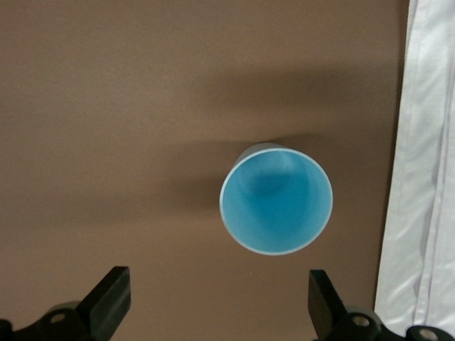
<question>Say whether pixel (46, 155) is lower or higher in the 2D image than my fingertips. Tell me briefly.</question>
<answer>Pixel (46, 155) is higher in the 2D image.</answer>
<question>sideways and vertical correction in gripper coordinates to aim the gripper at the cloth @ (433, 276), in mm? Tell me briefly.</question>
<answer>It's 210 millimeters right and 62 millimeters down.</answer>
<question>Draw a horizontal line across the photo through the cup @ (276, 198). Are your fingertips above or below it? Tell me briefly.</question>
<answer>In the photo, the fingertips are below the cup @ (276, 198).</answer>
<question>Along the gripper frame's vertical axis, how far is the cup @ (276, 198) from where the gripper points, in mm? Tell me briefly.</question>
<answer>The gripper should go 23 millimeters up.</answer>
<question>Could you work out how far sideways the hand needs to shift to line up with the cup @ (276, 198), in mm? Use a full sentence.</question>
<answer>Measured left/right from the fingertips, the cup @ (276, 198) sits 45 millimeters right.</answer>
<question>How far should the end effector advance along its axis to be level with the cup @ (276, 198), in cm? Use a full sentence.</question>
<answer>The fingertips would come level with the cup @ (276, 198) after a forward move of 12.6 centimeters.</answer>
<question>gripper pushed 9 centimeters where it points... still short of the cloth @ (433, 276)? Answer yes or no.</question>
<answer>yes</answer>
